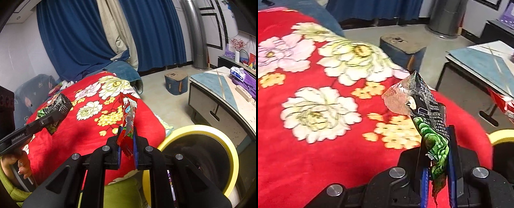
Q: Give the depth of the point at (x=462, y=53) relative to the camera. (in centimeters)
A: about 88.4cm
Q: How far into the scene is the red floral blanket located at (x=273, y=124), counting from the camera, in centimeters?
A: about 23.9cm
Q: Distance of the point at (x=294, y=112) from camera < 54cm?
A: yep
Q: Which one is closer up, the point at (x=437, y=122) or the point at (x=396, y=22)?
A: the point at (x=437, y=122)
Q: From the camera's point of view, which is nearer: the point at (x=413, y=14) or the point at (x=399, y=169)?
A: the point at (x=399, y=169)
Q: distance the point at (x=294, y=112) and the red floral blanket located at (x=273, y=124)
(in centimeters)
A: about 3.6cm
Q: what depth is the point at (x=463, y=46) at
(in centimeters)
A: about 214.5cm
